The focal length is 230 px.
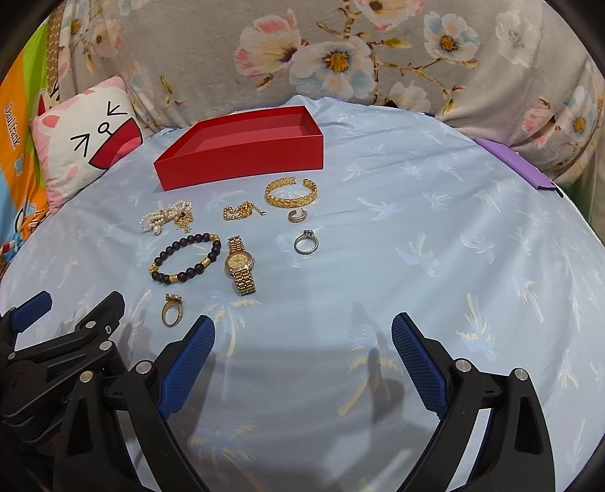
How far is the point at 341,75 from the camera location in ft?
1.540

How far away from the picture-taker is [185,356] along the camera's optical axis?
0.080 metres

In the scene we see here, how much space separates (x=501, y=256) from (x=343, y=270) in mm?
171

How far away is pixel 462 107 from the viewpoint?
0.440 metres

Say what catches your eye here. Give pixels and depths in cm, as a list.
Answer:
- gold watch (239, 265): 17.7 cm

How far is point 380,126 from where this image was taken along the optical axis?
0.423 m

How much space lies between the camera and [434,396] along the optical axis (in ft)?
0.205

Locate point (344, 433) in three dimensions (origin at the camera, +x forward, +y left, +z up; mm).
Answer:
(95, -21, -93)

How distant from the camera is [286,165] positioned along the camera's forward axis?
11.63 inches

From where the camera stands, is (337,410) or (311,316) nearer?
(337,410)

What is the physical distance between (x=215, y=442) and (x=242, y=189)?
0.263 meters

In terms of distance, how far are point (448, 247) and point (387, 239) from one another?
6.1cm

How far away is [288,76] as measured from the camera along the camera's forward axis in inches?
18.87

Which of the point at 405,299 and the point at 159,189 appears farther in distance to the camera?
the point at 159,189

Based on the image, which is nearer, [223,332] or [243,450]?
[243,450]

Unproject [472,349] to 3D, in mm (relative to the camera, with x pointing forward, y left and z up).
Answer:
(118, -113, -64)

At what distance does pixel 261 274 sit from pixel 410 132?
43.5 cm

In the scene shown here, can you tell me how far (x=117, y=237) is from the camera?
0.225 metres
